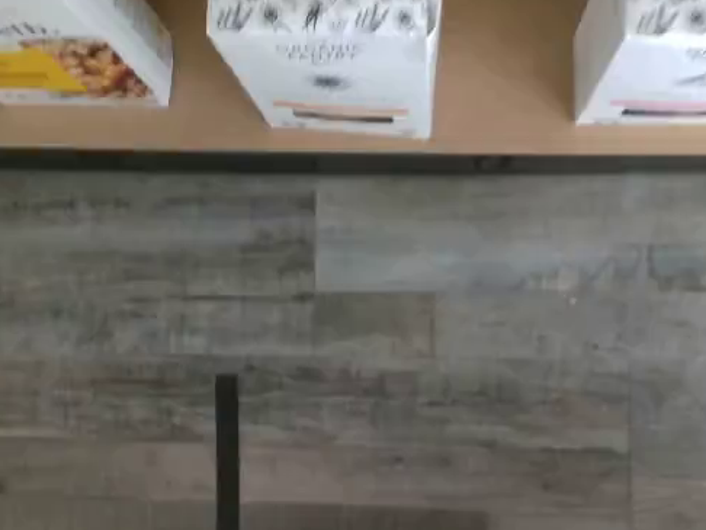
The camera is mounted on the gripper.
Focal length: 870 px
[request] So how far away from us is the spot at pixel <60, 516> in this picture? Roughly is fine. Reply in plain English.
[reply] Looking through the camera, the spot at pixel <60, 516> is about 710 millimeters away.
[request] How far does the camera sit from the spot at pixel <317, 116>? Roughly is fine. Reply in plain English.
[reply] The spot at pixel <317, 116> lies at roughly 614 millimeters from the camera.
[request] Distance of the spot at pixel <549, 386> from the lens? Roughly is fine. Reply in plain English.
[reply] The distance between the lens and the spot at pixel <549, 386> is 679 millimeters.
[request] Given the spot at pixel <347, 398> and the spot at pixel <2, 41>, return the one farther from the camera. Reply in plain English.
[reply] Between the spot at pixel <347, 398> and the spot at pixel <2, 41>, the more distant from the lens is the spot at pixel <347, 398>.
